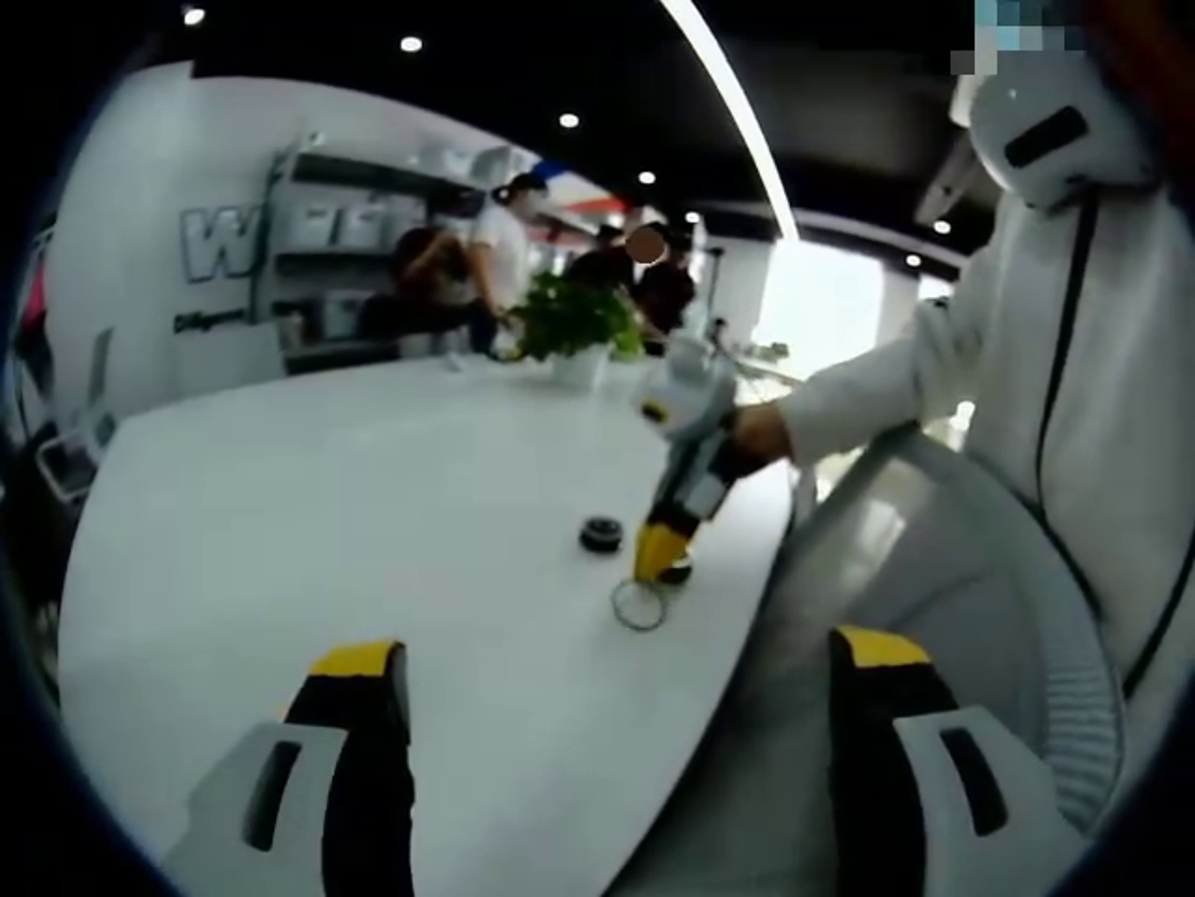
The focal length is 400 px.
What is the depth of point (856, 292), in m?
4.285
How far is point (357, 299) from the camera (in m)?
1.858
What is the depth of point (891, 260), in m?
3.895
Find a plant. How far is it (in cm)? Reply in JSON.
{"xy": [566, 316], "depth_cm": 92.3}
